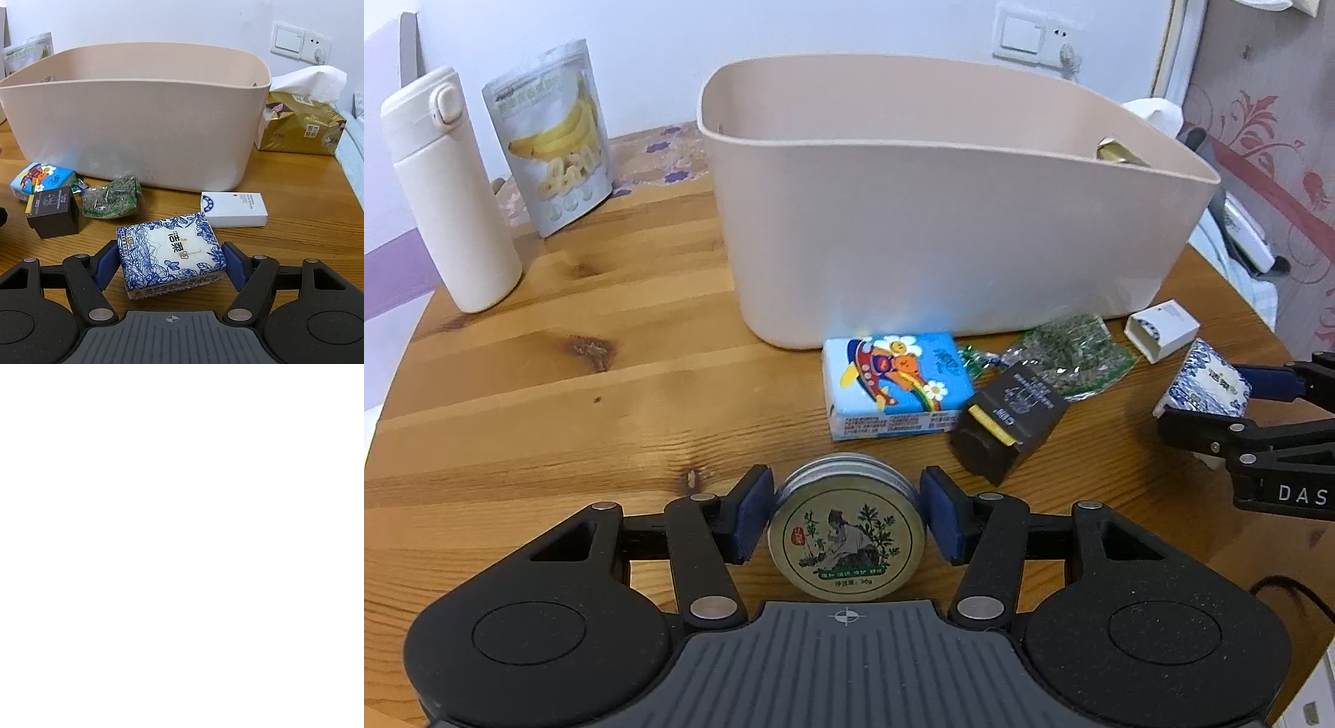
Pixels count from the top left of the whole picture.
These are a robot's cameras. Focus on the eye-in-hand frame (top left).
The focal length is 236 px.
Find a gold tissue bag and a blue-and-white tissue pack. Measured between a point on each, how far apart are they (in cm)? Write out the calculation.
Gold tissue bag: pixel (303, 125), depth: about 26.2 cm
Blue-and-white tissue pack: pixel (171, 255), depth: about 12.7 cm
Difference across the image: about 21.0 cm
Depth difference = 26.2 - 12.7 = 13.5 cm
Straight-line distance = sqrt(difference across the image^2 + depth difference^2) = sqrt(21.0^2 + 13.5^2) = 25.0 cm
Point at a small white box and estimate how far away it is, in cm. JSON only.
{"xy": [234, 209], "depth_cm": 20.5}
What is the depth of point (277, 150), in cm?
29.5
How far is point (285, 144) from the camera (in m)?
0.288
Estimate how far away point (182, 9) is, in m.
0.452
